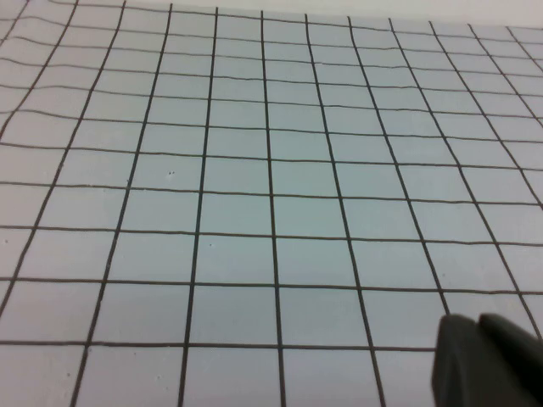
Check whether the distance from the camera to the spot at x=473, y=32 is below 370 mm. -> No
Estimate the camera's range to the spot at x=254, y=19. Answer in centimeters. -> 57.4 cm
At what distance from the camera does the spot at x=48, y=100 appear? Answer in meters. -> 0.419 m
